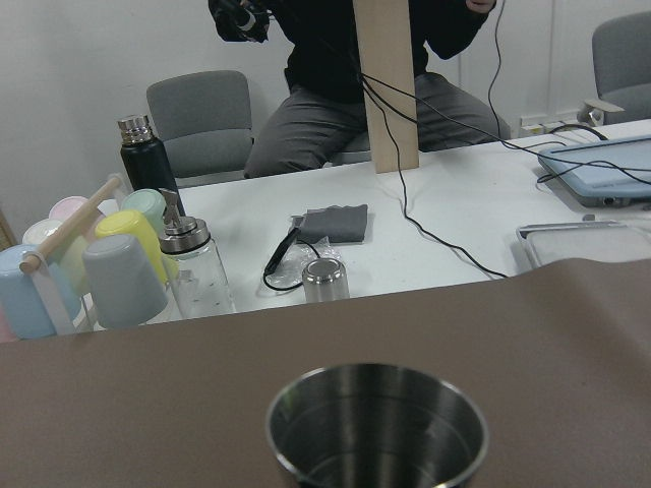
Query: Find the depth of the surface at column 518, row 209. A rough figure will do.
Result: About 780 millimetres
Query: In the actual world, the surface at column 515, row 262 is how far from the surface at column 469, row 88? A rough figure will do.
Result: About 1814 millimetres
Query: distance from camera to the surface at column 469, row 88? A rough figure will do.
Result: About 2235 millimetres
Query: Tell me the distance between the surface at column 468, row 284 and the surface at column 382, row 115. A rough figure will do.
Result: About 606 millimetres
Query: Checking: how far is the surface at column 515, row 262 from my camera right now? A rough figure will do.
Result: About 646 millimetres
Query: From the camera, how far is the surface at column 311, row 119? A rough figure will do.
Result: About 1229 millimetres
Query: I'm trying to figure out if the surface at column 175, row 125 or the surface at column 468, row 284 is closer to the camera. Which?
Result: The surface at column 468, row 284
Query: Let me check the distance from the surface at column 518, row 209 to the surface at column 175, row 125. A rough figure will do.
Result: About 1662 millimetres
